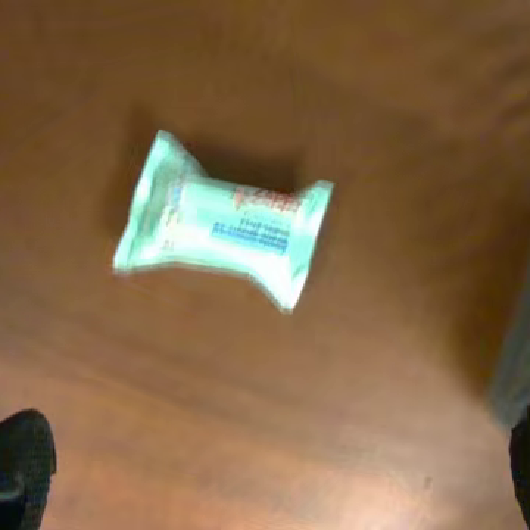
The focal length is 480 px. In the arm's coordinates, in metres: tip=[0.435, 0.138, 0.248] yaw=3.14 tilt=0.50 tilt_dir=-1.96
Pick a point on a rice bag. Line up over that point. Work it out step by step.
Rice bag: at (208, 223)
Where the gripper would land: (221, 313)
Gap right in the image ≈ -0.011 m
Gap up in the image ≈ 0.061 m
Image right, in the arm's axes = (cos(yaw), sin(yaw)) = (cos(3.14), sin(3.14)) = (-1.000, 0.002)
Image up, in the arm's axes = (-sin(yaw), cos(yaw)) = (-0.002, -1.000)
Move = gap right × image right + gap up × image up = -0.011 × (-1.000, 0.002) + 0.061 × (-0.002, -1.000) = (0.011, -0.061) m
Goal = tip + move = (0.435, 0.138) + (0.011, -0.061) = (0.446, 0.077) m
Length of the move = √(0.011² + (-0.061)²) = 0.062 m
Lined up already (within 0.02 m)? 0.062 ≥ 0.02, so no
